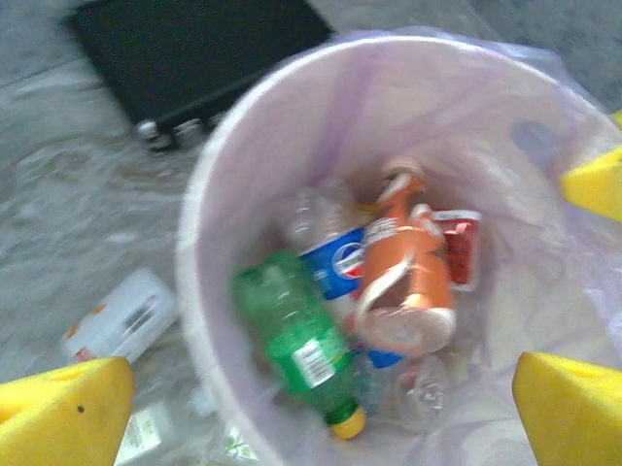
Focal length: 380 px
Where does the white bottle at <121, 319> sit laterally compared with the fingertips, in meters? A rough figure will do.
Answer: 0.20 m left or so.
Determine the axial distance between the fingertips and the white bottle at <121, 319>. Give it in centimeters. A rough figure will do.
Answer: Something like 24 cm.
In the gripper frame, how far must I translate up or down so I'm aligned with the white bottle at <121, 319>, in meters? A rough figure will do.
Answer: Move the gripper 0.17 m down.
